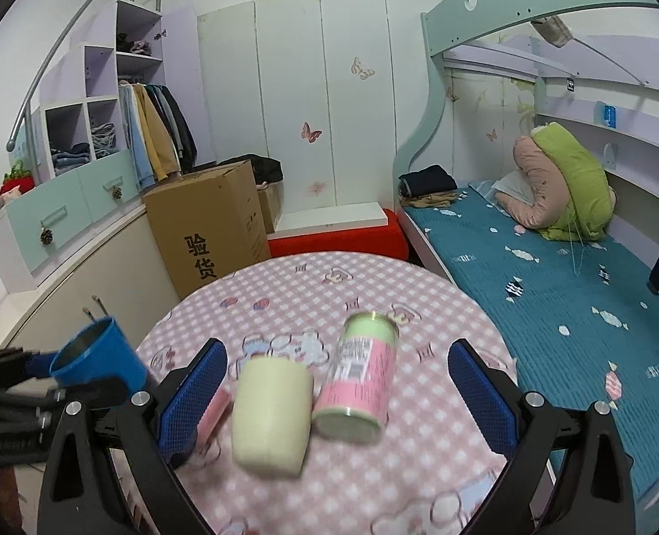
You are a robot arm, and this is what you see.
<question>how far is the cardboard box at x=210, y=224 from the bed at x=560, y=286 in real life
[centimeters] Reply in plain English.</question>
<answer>The direct distance between the bed at x=560, y=286 and the cardboard box at x=210, y=224 works out to 138.3cm.</answer>
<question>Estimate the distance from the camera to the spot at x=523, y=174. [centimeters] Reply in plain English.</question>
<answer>The depth of the spot at x=523, y=174 is 119.2cm.</answer>
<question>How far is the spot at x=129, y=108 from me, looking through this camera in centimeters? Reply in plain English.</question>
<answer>The camera is separated from the spot at x=129, y=108 by 88.6cm.</answer>
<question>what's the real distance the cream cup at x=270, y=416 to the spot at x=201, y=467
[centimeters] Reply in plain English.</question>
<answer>The spot at x=201, y=467 lies at a distance from the cream cup at x=270, y=416 of about 12.5cm.</answer>
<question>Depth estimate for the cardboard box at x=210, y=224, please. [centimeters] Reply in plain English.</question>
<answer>From where the picture was taken, the cardboard box at x=210, y=224 is about 104.6cm away.</answer>
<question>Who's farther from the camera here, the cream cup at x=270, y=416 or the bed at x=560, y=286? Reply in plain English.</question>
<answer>Of the two, the cream cup at x=270, y=416 and the bed at x=560, y=286, the farther is the bed.</answer>
